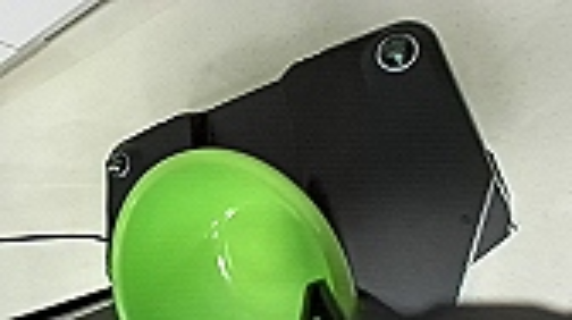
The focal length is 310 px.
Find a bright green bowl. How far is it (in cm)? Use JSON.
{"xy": [229, 243], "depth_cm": 17.4}
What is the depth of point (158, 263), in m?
0.16
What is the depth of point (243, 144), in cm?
54.9
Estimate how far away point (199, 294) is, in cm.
16.5
